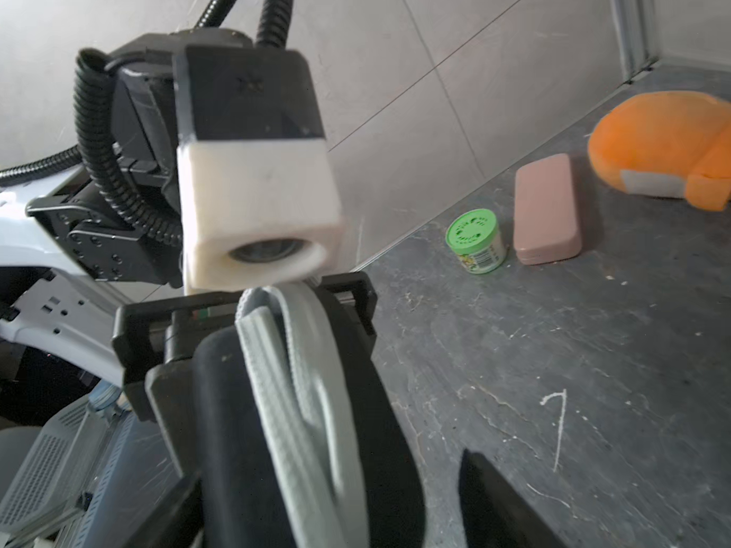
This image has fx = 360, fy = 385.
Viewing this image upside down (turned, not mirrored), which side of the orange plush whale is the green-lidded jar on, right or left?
right

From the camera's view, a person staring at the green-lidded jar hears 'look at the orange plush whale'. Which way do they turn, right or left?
right

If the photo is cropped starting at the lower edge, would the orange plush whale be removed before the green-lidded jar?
no

